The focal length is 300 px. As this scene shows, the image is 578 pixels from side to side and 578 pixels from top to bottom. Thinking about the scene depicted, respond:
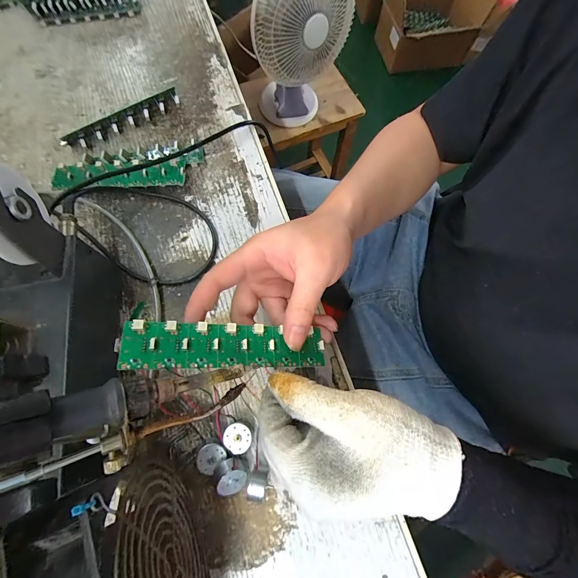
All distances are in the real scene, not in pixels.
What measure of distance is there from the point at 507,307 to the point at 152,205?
1.211ft

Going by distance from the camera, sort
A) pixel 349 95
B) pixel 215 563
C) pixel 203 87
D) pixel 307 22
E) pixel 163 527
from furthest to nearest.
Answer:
1. pixel 349 95
2. pixel 307 22
3. pixel 203 87
4. pixel 215 563
5. pixel 163 527

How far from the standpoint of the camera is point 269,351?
0.708 ft

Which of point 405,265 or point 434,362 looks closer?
point 434,362

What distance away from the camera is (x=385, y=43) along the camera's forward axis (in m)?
1.228

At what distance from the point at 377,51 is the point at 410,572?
158.1cm

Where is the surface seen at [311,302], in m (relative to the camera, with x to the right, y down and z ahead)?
(0.016, 0.009, 0.214)

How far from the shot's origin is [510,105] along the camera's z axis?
26.3 centimetres

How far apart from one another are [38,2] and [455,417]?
0.739 metres

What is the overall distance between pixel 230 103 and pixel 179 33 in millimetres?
142

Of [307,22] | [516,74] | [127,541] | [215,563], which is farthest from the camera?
[307,22]

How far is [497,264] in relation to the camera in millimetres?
277

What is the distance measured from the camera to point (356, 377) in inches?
15.03

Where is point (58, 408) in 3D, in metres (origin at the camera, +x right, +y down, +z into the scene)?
(-0.101, 0.052, 0.130)

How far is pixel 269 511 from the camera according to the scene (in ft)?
0.774

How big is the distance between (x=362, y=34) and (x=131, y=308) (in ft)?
4.770

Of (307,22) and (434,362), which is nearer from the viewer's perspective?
(434,362)

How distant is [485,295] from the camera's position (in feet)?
0.984

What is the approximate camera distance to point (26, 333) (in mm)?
208

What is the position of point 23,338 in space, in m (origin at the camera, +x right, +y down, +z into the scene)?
(-0.184, 0.035, 0.207)

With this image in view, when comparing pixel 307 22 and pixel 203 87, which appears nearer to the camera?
pixel 203 87

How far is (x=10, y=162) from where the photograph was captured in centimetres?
33.9

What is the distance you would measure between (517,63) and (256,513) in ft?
1.389
